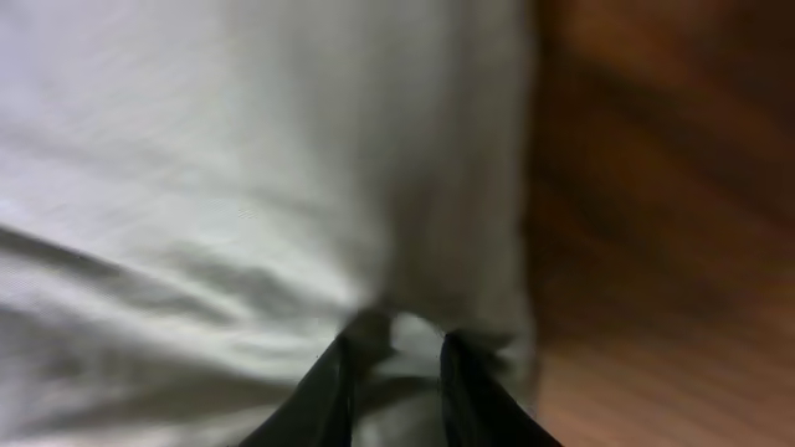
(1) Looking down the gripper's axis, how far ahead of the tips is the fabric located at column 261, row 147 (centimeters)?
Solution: 1.5
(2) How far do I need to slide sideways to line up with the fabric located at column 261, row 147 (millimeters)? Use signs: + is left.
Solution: 29
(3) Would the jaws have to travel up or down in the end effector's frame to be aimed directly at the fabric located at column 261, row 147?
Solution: up
